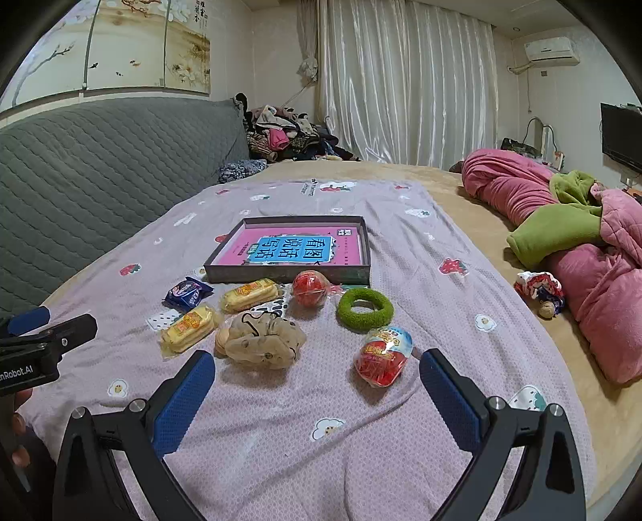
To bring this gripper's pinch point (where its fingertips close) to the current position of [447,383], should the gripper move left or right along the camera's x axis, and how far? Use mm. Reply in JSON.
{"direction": "right", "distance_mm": 48}

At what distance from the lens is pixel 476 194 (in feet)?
2.66

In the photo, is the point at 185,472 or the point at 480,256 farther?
the point at 480,256

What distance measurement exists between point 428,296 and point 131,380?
44.3 centimetres

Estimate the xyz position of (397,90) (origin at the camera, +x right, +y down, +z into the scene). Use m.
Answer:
(0.842, -2.037, 1.961)

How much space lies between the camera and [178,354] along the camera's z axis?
278 mm

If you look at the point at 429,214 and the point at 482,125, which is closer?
the point at 429,214

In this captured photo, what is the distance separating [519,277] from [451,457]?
382 mm

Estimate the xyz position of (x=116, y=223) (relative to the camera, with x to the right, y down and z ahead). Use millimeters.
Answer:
(-704, -200, 628)

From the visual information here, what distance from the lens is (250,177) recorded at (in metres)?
1.28

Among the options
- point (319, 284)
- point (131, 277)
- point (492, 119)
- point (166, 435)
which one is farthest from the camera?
point (492, 119)

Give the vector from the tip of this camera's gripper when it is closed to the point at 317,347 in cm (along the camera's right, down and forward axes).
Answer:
(-0.3, 4.4, 15.7)

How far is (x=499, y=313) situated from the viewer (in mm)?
303

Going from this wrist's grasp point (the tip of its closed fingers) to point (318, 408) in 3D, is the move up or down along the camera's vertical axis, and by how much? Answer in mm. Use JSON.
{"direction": "down", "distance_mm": 89}

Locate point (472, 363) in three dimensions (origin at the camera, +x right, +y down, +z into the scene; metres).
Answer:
(0.182, 0.099, 0.240)

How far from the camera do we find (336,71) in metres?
1.91

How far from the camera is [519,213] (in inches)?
21.50

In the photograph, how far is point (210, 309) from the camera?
32.6 cm

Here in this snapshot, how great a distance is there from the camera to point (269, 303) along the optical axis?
372 millimetres

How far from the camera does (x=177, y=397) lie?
7.0cm

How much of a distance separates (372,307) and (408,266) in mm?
138

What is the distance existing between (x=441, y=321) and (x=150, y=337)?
42.0 centimetres

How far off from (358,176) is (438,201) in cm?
48.4

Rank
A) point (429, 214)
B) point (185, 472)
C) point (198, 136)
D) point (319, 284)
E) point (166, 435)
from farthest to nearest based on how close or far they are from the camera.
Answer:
point (198, 136), point (429, 214), point (319, 284), point (185, 472), point (166, 435)

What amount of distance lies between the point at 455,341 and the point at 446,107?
2.97 m

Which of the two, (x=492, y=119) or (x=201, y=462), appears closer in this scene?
(x=201, y=462)

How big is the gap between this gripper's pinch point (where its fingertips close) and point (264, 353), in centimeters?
12.4
